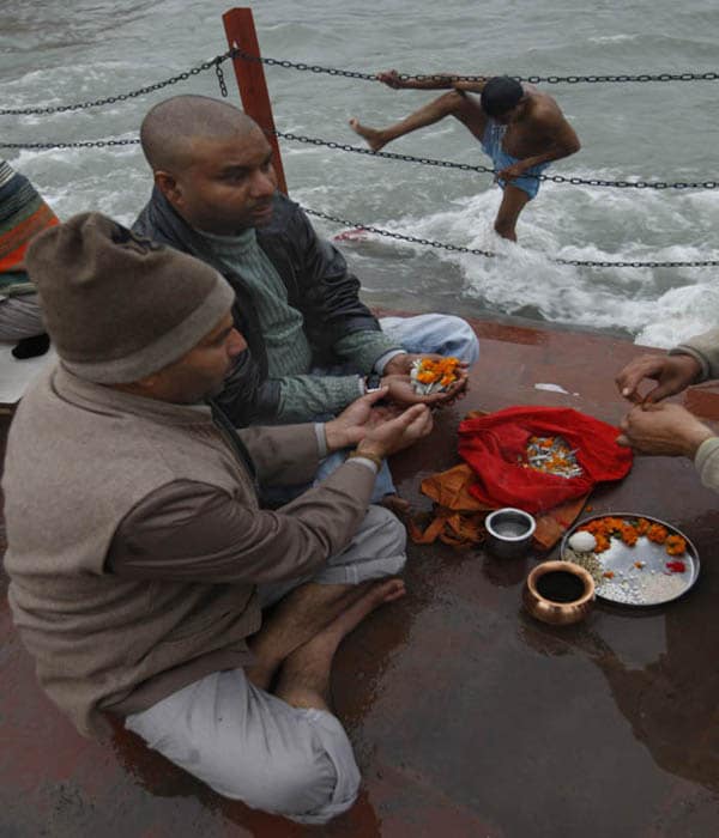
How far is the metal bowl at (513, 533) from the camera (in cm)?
299.0
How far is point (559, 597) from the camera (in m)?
2.72
